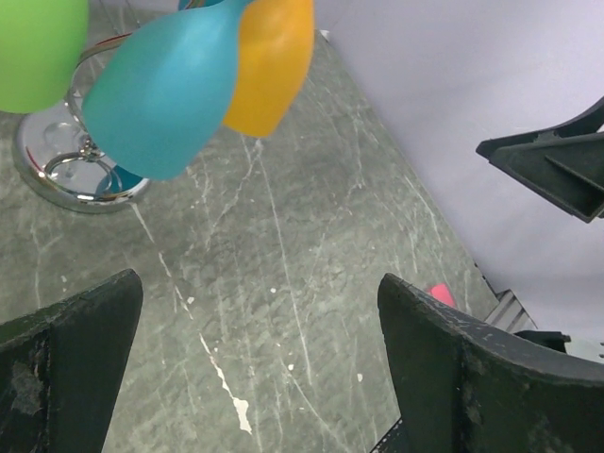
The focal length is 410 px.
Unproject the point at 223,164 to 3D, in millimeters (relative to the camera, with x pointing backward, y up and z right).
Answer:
(-562, 86, -110)

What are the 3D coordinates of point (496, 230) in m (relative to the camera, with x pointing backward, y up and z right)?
(-0.847, -0.009, 0.392)

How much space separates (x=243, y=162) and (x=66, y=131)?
238 mm

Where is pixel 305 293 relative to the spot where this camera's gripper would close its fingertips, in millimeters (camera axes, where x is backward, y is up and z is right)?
(-391, -69, 20)

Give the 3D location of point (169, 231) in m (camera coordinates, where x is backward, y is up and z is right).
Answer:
(-0.463, -0.006, -0.154)

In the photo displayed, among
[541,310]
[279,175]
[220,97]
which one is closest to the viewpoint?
[220,97]

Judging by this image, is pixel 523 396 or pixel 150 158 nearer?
pixel 523 396

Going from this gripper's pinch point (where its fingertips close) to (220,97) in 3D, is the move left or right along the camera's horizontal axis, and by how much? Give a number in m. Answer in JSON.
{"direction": "left", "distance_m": 0.035}

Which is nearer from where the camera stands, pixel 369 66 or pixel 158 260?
pixel 158 260

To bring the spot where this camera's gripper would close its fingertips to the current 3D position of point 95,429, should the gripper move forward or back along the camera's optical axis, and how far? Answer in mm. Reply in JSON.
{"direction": "back", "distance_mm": 41}

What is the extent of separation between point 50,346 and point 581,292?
0.903 metres

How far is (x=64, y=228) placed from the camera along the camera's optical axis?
1.292 feet

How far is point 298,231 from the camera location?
0.587 metres

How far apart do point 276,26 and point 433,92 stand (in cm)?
64.0

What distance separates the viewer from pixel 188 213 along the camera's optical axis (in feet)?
1.606

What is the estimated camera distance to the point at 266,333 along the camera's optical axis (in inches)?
18.73

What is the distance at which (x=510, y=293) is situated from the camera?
0.859 meters

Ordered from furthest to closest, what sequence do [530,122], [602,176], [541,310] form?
1. [541,310]
2. [530,122]
3. [602,176]

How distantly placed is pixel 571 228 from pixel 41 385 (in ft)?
2.852

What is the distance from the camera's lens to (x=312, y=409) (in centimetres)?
46.6

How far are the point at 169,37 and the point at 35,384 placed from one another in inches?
7.83

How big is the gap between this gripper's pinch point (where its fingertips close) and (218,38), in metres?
0.152

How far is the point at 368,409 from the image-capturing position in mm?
513

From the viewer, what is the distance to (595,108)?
0.383m

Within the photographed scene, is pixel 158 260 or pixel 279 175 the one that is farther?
pixel 279 175

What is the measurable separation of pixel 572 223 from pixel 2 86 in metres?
0.853

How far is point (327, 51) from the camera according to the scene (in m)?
0.907
